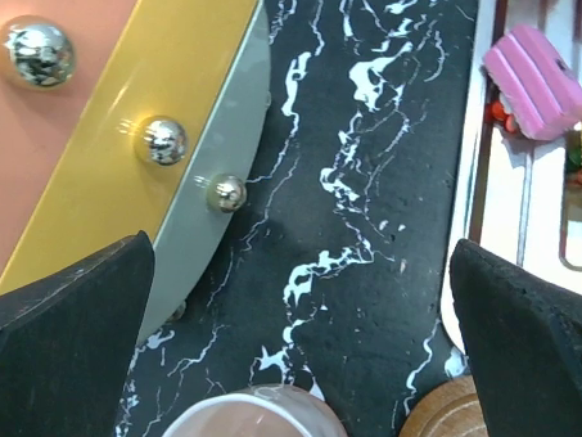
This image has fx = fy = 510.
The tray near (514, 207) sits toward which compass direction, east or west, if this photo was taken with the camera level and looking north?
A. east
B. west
A. east
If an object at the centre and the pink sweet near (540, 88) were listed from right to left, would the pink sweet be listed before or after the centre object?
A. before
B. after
A. before
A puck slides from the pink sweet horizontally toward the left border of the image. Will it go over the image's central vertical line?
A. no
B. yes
B. yes
